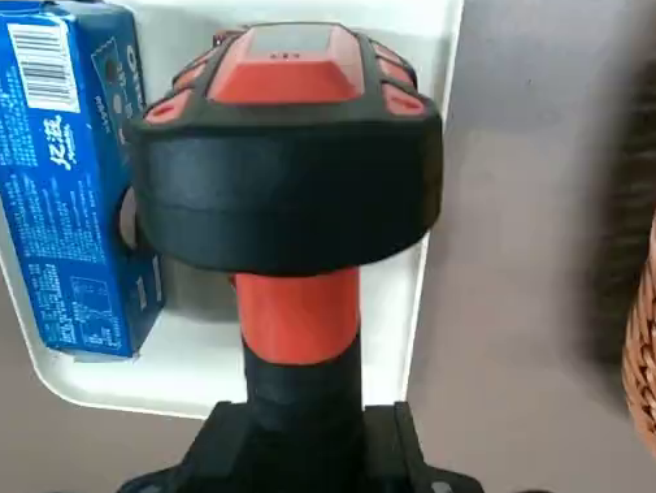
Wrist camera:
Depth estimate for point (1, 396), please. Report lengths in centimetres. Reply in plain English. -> The range from the camera to point (1, 396) is 39 cm.
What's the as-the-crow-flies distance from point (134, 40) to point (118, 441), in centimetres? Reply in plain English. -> The Euclidean distance from point (134, 40) to point (118, 441) measures 31 cm.
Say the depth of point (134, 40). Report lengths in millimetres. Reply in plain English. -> The depth of point (134, 40) is 256 mm.
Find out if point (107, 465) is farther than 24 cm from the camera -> Yep.
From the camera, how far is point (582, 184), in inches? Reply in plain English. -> The estimated depth of point (582, 184) from the camera is 11 in.
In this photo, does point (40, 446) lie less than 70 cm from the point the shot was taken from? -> Yep.
